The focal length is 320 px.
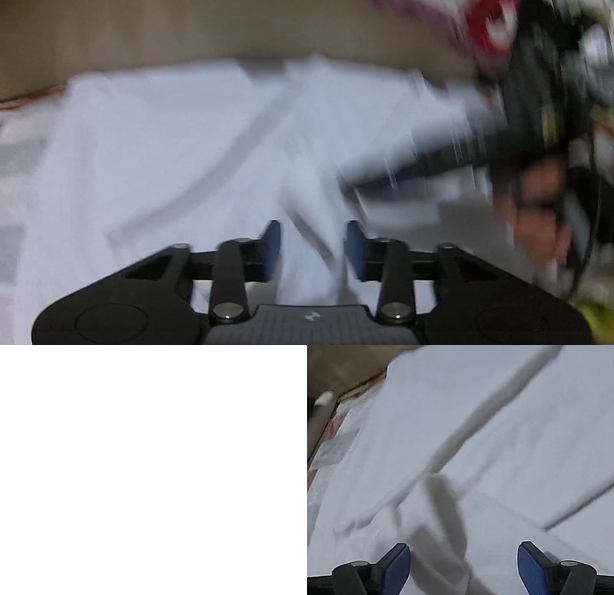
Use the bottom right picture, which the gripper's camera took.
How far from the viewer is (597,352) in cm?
22.7

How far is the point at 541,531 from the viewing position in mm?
177

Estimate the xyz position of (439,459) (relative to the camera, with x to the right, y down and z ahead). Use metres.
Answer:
(-0.019, -0.009, 0.284)

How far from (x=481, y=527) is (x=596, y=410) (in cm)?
10.7

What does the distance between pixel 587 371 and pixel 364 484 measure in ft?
0.86

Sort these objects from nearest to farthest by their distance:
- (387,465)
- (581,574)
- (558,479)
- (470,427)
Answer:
(581,574) → (558,479) → (470,427) → (387,465)

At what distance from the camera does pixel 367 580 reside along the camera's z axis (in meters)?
0.10

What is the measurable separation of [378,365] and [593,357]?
1.376 feet

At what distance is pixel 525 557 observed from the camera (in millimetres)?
123

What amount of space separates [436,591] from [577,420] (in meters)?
0.14

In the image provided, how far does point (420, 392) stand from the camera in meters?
0.39

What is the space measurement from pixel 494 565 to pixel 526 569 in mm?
53

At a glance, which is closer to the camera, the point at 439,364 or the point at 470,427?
the point at 470,427

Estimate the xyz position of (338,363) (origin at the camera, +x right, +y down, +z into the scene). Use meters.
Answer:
(-0.239, -0.209, 0.582)

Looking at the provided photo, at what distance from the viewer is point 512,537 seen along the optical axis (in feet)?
0.58

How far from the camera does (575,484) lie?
0.18 metres

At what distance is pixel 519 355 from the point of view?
29.0 centimetres

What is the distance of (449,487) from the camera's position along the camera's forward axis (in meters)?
0.24

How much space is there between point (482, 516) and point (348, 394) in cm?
53.8

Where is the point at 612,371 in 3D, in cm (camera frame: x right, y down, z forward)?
(10.9, -7.1, 20.7)

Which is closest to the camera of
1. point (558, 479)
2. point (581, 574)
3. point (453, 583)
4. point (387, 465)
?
point (581, 574)

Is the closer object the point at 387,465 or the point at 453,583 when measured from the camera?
the point at 453,583
